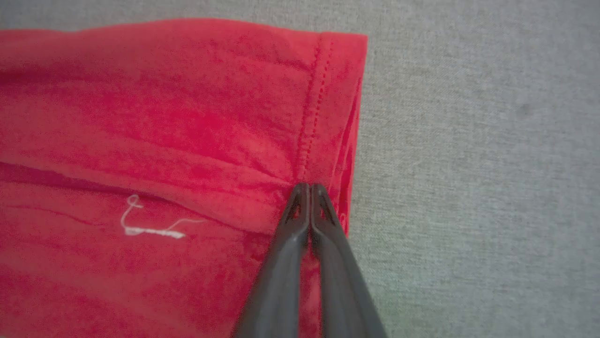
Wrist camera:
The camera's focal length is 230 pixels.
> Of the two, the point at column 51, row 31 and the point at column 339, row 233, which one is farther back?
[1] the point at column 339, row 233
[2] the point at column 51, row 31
2
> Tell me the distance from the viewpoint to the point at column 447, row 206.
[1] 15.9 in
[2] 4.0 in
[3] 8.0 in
2
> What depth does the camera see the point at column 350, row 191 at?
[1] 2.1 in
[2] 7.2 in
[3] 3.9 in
3
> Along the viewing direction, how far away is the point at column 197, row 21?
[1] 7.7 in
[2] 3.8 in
2
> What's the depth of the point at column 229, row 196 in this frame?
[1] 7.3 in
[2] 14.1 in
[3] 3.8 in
3
